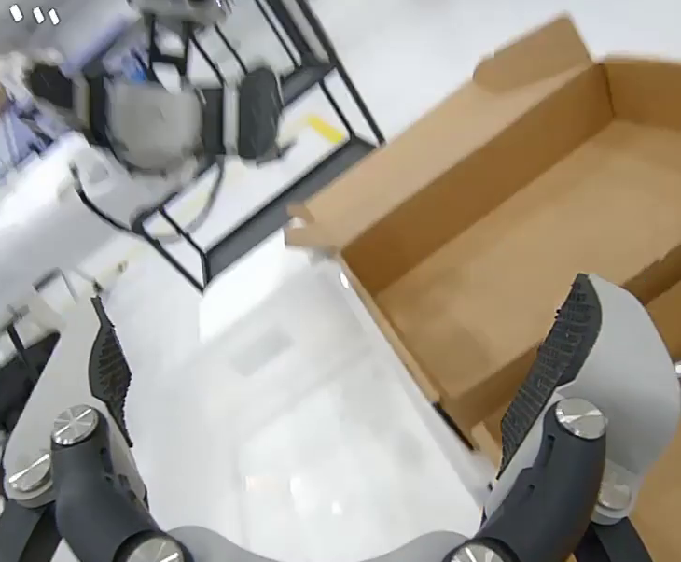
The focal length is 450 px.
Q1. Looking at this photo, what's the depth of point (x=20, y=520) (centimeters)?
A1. around 7.7 centimeters

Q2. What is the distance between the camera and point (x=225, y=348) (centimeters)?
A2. around 38.4 centimeters

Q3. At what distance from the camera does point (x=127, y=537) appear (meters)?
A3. around 0.065 meters

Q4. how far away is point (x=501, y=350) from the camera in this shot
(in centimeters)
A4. around 34.3 centimeters

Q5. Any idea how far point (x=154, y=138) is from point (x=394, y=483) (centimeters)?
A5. around 28.6 centimeters

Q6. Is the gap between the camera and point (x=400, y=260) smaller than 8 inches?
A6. nope

